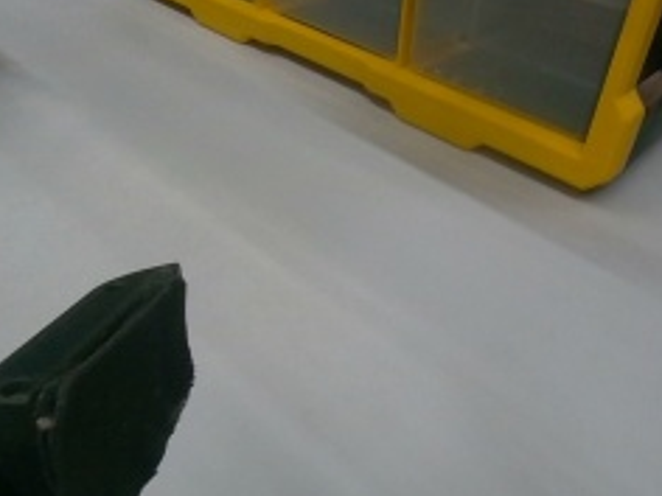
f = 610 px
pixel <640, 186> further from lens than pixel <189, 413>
yes
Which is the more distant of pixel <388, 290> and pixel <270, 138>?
pixel <270, 138>
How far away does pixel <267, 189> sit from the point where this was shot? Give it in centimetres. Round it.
30 cm
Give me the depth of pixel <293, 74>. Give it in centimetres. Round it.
40 cm
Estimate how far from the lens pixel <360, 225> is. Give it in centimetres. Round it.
28 cm
